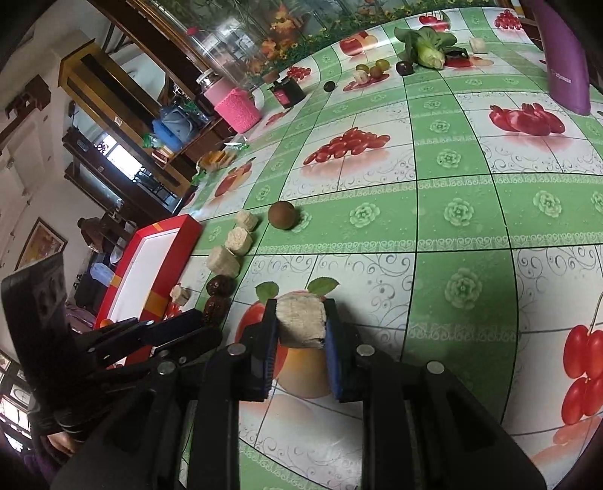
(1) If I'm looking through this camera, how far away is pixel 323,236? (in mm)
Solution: 169
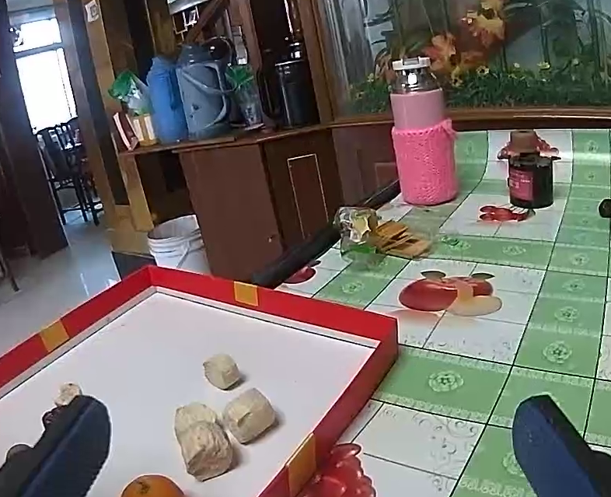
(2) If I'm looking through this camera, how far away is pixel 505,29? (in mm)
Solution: 1216
